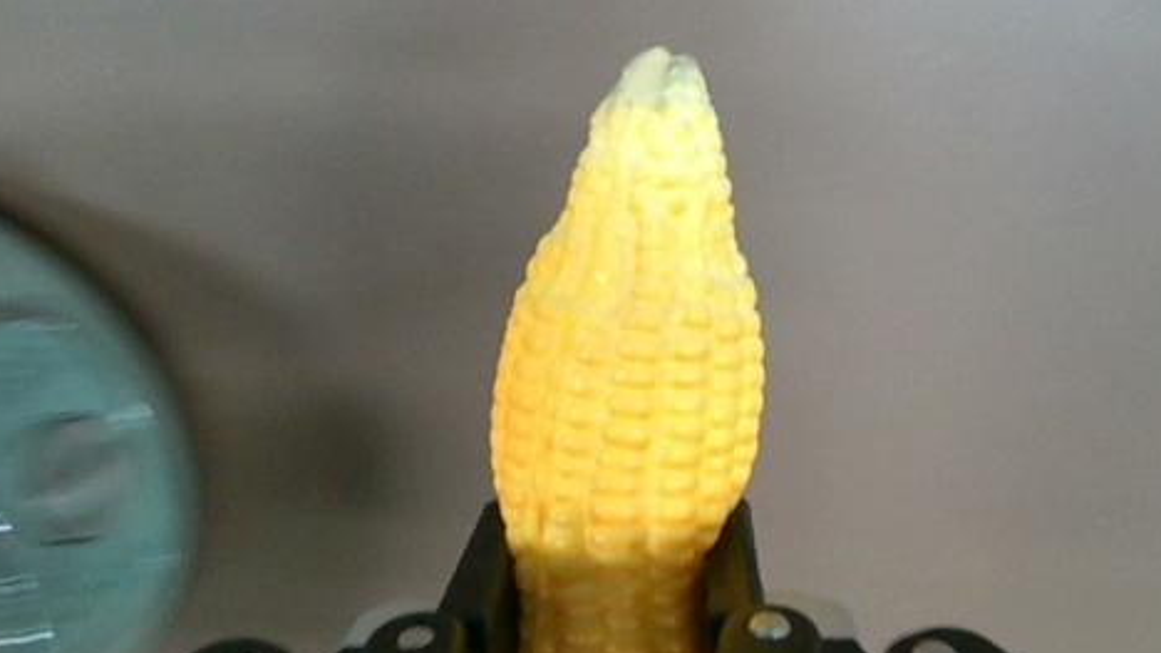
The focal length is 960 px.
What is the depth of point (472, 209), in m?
0.363
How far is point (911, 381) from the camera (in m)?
0.369
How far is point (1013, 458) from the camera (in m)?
0.375
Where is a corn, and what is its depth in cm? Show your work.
Location: (628, 396)
Edge pixels: (492, 415), (757, 420)
Apparent size = √((757 - 492)² + (420 - 415)²) = 265 px
Real size ≈ 4.0 cm
Distance from the camera = focal length · real size / apparent size = 960 · 4.0 / 265 = 14.5 cm
